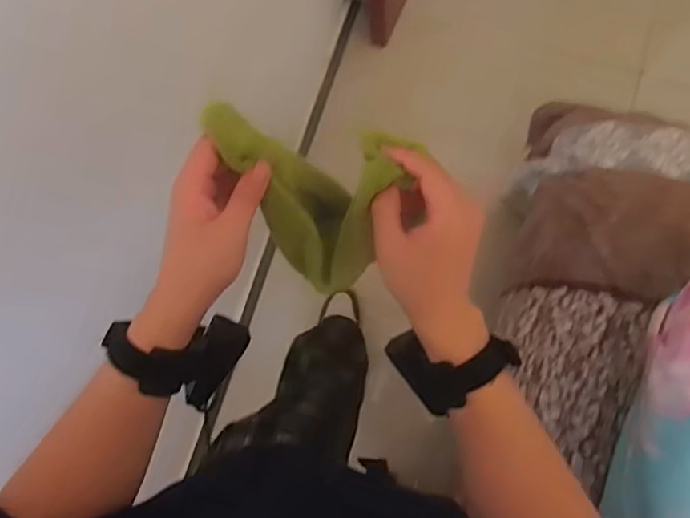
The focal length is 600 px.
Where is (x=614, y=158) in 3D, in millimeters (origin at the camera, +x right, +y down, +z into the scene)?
(447, -167, 973)

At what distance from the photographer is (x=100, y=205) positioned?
63.7 cm

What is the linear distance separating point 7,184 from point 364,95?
1.268 m

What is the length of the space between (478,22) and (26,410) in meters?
2.338

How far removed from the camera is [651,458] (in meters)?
0.569

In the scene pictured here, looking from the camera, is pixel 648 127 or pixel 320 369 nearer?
pixel 648 127

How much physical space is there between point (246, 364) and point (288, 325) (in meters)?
0.141

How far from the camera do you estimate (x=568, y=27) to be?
228.4cm

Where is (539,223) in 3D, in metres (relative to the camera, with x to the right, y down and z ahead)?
(0.344, -0.063, 1.039)

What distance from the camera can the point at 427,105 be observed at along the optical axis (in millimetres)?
1711

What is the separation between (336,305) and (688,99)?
162.8 cm

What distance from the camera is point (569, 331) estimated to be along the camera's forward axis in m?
0.909

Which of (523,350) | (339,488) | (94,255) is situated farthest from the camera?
(523,350)

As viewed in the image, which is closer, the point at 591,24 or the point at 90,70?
the point at 90,70

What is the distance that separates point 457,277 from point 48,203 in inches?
15.76

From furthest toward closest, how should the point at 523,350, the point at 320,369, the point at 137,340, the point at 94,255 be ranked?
the point at 320,369 > the point at 523,350 > the point at 94,255 > the point at 137,340

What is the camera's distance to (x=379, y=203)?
16.47 inches

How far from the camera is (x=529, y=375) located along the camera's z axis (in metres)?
0.934

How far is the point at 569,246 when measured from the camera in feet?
3.153

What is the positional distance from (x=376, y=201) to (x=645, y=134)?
0.756 m

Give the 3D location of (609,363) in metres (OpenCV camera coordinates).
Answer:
(0.391, 0.154, 0.866)

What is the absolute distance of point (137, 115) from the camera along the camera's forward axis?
651 millimetres

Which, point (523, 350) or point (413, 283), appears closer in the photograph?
point (413, 283)
